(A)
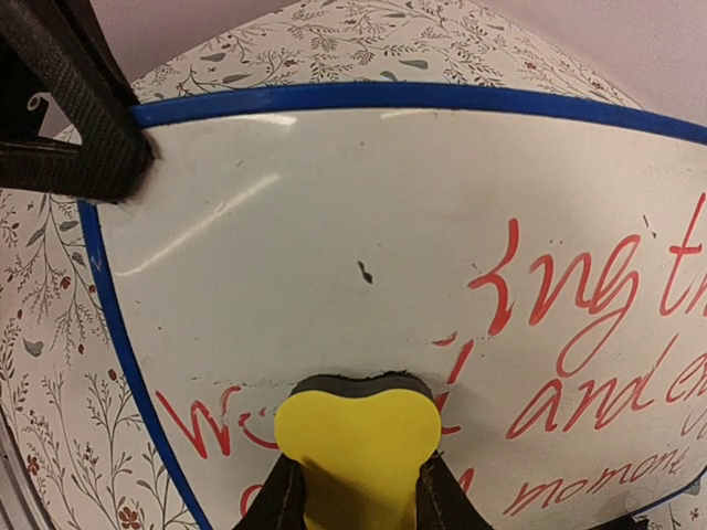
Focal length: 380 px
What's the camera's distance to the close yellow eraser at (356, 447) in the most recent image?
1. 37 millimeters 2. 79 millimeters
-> 2. 79 millimeters
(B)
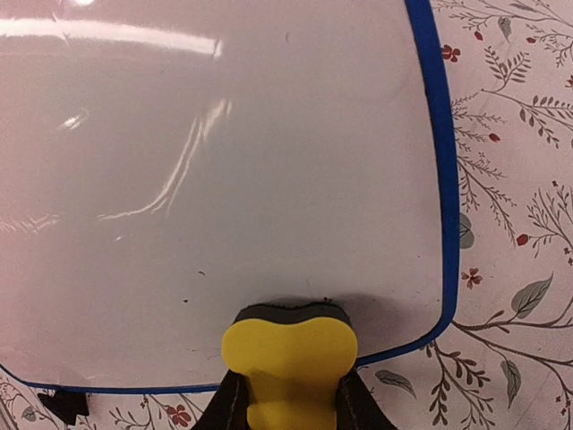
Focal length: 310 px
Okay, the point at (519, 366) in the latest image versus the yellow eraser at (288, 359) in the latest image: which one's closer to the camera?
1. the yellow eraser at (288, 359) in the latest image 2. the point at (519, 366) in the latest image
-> 1. the yellow eraser at (288, 359) in the latest image
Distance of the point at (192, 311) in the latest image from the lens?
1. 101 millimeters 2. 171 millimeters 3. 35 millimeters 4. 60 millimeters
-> 1. 101 millimeters
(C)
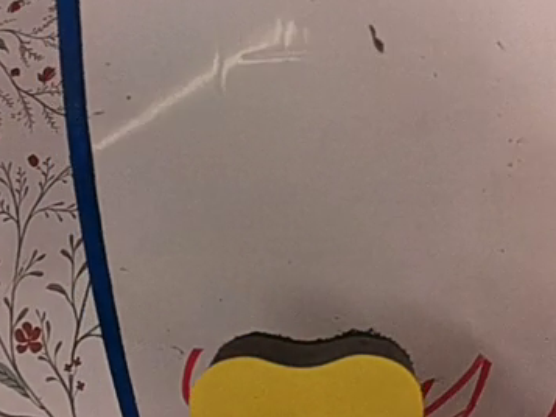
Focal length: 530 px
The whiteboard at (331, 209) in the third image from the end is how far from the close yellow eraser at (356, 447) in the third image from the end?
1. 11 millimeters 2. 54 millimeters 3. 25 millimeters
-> 2. 54 millimeters
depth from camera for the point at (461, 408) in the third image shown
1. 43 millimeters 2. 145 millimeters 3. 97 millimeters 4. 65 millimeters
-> 2. 145 millimeters
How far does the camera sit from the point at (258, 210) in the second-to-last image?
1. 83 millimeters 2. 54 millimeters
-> 1. 83 millimeters
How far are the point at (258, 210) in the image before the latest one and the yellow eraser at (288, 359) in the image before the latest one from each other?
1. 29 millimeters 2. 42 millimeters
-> 2. 42 millimeters
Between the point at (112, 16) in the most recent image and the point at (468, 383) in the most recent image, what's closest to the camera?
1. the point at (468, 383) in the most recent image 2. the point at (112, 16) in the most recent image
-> 2. the point at (112, 16) in the most recent image
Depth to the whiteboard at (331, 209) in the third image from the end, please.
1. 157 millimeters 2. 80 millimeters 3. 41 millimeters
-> 2. 80 millimeters
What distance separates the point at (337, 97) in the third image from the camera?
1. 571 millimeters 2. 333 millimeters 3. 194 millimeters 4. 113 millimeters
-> 4. 113 millimeters
